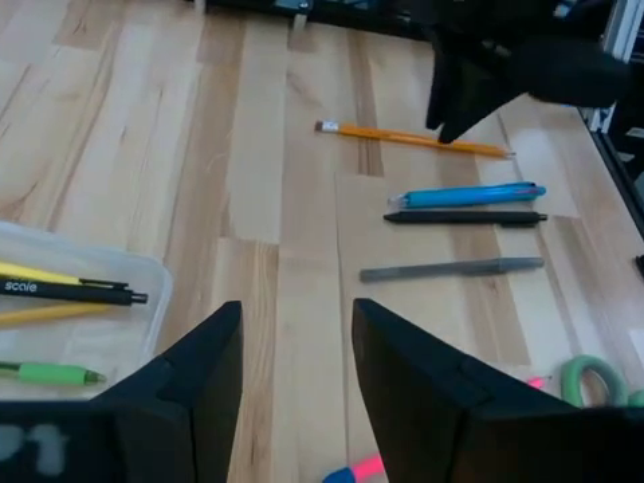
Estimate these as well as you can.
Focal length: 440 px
Prompt: Does aligning the hand with the black pen at x=118, y=295 involve moving right? (Y/N)
Response: N

Prompt: How deep is the black pen at x=118, y=295 relative to the fingertips, in the gripper's pointing direction? Answer in a sentence.
Response: Along the gripper's pointing direction, the black pen at x=118, y=295 lies ahead of the fingertips by 13.9 centimetres.

